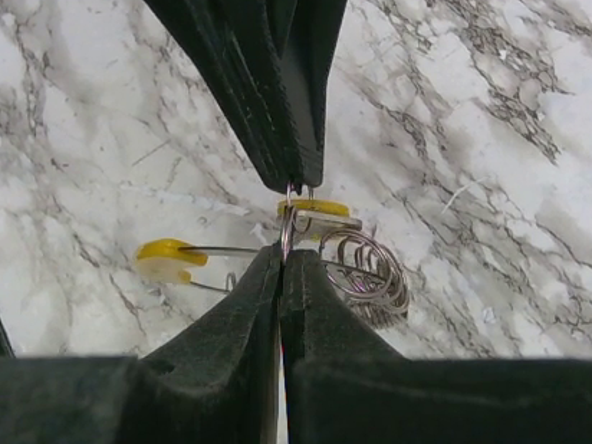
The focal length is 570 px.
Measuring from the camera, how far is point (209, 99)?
1.354 feet

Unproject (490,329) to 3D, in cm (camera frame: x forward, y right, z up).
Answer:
(35.7, 12.3, -6.8)

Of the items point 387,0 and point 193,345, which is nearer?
point 193,345

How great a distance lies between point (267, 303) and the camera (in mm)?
103

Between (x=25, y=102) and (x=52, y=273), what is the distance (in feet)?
0.442

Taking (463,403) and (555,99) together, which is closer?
(463,403)

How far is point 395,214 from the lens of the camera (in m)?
0.381

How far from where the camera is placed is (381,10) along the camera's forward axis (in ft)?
1.392

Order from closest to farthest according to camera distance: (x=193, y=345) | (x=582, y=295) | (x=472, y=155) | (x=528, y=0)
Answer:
(x=193, y=345)
(x=582, y=295)
(x=472, y=155)
(x=528, y=0)

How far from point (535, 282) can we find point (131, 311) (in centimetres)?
26.3

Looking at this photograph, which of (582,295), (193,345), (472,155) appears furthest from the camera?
(472,155)

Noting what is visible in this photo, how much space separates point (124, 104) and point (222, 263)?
14.3 centimetres

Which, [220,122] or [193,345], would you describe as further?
[220,122]

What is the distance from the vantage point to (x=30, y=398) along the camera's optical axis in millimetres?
33

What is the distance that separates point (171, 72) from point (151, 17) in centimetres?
5.3

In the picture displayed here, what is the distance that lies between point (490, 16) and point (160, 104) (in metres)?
0.258

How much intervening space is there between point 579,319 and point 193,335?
13.11 inches

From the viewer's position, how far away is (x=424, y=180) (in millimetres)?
386

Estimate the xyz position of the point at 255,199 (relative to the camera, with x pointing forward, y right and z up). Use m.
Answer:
(0.390, -0.028, 0.016)

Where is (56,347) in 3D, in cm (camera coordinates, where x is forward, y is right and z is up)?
(37.3, -15.4, -8.0)

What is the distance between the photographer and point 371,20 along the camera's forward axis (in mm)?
423

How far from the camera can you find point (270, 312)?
10.1 cm

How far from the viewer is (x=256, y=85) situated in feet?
0.453
